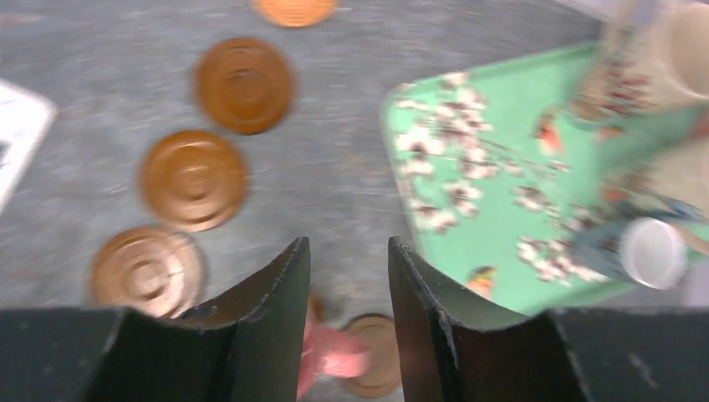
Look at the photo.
[INFO] the brown coaster seen at (244, 77) grasp width: 4.2 inches
[INFO] the cup seen at (604, 247) distance from the brown coaster seen at (244, 77): 17.2 inches
[INFO] depth at the brown coaster seen at (244, 77): 15.9 inches
[INFO] sensor-to-cup seen at (604, 247) distance: 15.2 inches
